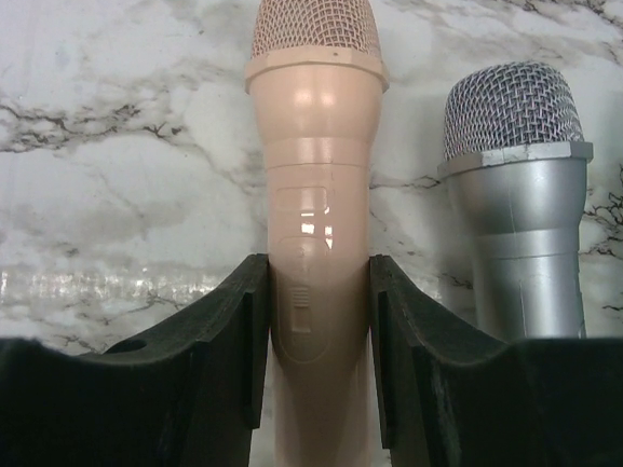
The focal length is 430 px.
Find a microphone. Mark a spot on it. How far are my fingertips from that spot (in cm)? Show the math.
Where the fingertips would meet: pixel (322, 266), depth ≈ 14.9 cm
Microphone: pixel (517, 153), depth ≈ 13.0 cm
Ahead = object depth − fingertip depth = 13.0 − 14.9 = -1.9 cm
Right of the fingertips ≈ 6.1 cm
Down from the fingertips ≈ -3.7 cm
Straight-line distance = √(ahead² + right² + down²) = √((-1.9)² + 6.1² + (-3.7)²) = 7.4 cm
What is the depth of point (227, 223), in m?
0.166
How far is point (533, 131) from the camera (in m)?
0.131
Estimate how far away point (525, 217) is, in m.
0.133
